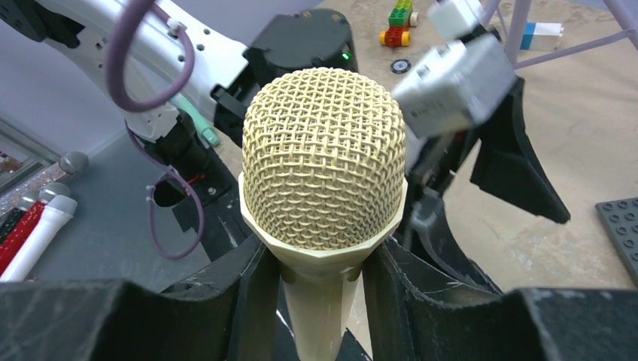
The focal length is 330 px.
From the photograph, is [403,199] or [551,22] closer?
[403,199]

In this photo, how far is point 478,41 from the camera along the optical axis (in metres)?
0.15

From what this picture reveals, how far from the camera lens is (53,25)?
31.0cm

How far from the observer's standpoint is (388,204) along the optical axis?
82mm

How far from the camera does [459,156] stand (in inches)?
8.75

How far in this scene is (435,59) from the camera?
0.15 metres

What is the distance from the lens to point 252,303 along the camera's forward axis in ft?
0.26

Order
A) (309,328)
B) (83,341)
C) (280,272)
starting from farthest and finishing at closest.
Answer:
(309,328)
(280,272)
(83,341)

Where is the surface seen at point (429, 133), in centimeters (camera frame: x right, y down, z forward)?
(5.4, -2.7, 16.8)

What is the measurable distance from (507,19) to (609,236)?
0.46 metres

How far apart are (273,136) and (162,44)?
0.24 m

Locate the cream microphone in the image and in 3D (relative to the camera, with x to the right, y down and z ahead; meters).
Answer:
(324,159), at (0.000, -0.006, 0.070)

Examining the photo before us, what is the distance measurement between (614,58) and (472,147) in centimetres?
49.6

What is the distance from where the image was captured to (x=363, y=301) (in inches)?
17.17

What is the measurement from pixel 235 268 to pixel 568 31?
73.8 cm

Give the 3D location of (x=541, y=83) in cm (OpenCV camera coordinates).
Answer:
(36.0, -16.9, 53.8)

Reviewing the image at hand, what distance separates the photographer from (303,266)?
93 millimetres

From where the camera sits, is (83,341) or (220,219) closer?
(83,341)
